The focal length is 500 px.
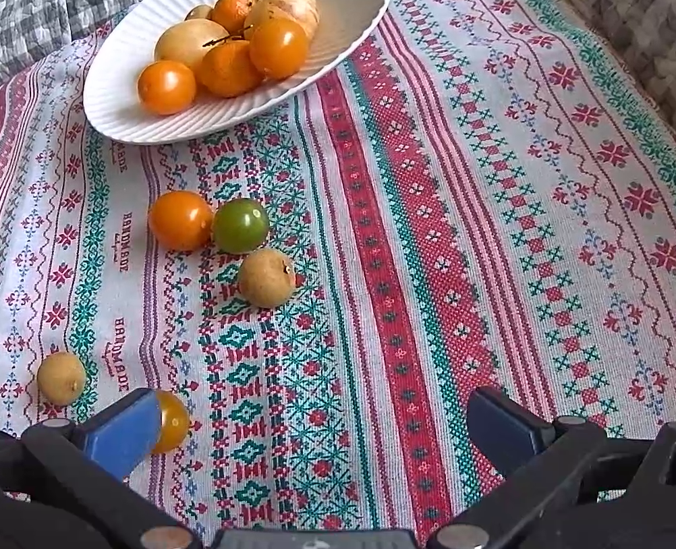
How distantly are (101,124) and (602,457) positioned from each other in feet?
0.958

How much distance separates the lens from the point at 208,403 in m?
0.212

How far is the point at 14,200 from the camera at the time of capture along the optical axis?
305 millimetres

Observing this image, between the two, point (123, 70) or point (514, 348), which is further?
point (123, 70)

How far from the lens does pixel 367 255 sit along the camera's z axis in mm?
220

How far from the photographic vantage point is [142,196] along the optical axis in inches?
11.05

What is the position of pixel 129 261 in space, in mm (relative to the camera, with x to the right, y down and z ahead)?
(-114, -7, 261)

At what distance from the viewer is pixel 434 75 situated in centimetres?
24.8

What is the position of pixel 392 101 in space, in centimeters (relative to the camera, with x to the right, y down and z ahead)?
(2.9, -8.9, 24.8)

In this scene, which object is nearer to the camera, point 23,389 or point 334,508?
point 334,508

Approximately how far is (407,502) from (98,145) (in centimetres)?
28.0

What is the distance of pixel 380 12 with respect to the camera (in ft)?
0.778

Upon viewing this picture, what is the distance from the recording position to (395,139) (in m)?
0.252

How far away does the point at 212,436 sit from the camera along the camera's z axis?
0.202 m

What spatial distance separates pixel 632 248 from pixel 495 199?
6.6cm

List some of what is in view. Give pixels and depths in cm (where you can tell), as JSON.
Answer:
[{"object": "orange tomato", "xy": [180, 220], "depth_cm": 23.7}, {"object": "tan round fruit", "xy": [266, 277], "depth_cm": 20.8}, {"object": "green tomato", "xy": [241, 224], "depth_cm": 22.8}, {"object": "yellow-orange tomato", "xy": [171, 419]}]

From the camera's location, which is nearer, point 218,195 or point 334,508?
point 334,508

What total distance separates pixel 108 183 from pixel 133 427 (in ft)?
0.760
